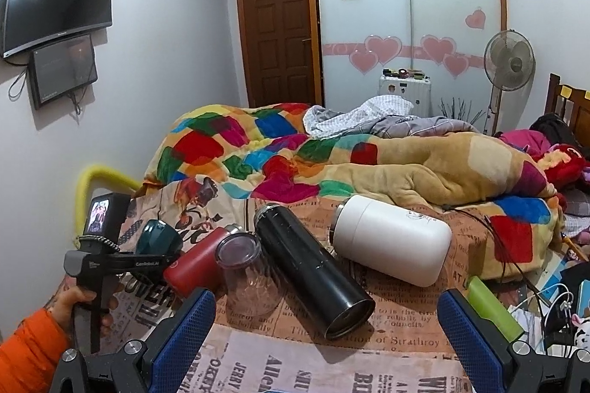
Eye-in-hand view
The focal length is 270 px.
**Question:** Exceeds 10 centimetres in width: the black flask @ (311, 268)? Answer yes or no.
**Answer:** No

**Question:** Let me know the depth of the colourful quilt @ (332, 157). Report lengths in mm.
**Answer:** Approximately 784 millimetres.

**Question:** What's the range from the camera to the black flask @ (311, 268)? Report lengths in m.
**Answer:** Close to 0.276 metres.

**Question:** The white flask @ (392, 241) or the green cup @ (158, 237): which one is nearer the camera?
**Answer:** The white flask is nearer.

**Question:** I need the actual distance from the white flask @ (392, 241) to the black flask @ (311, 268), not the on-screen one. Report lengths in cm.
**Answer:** Just about 9.4 centimetres.

